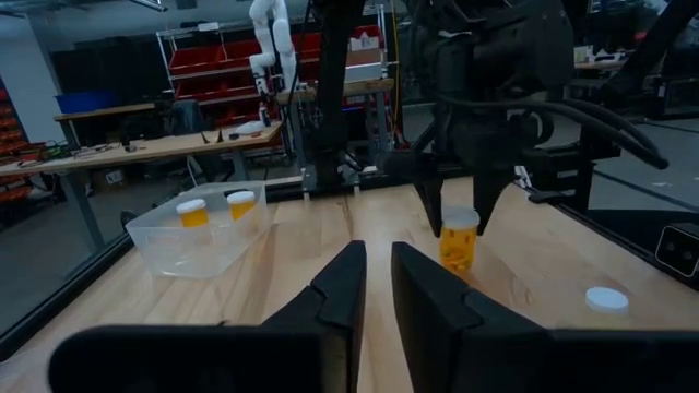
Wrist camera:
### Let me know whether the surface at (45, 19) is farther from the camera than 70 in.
yes

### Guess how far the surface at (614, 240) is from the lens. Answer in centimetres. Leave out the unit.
46.1

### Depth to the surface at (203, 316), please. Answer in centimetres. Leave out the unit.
41.0

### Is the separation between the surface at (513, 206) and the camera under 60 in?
yes

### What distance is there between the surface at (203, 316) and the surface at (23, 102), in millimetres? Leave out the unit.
5573

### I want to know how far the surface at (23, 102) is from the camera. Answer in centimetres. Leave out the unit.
425.0

